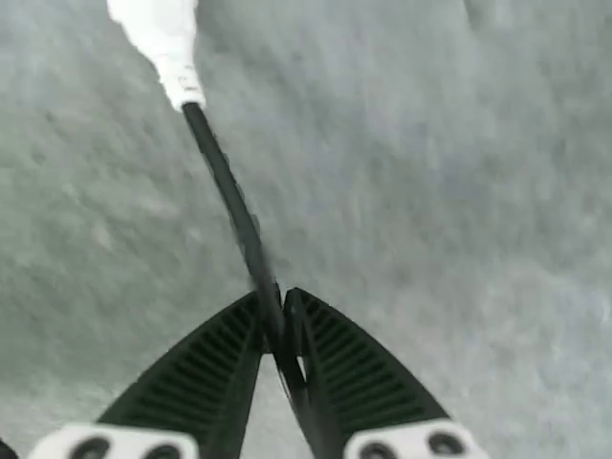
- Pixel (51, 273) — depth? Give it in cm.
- 18.1 cm.
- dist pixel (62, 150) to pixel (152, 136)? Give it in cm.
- 3.4 cm.
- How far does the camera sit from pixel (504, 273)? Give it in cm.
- 19.3 cm.
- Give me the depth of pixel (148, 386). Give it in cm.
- 8.6 cm.
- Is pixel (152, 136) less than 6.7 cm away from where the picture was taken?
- Nope.
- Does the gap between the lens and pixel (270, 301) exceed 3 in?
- Yep.
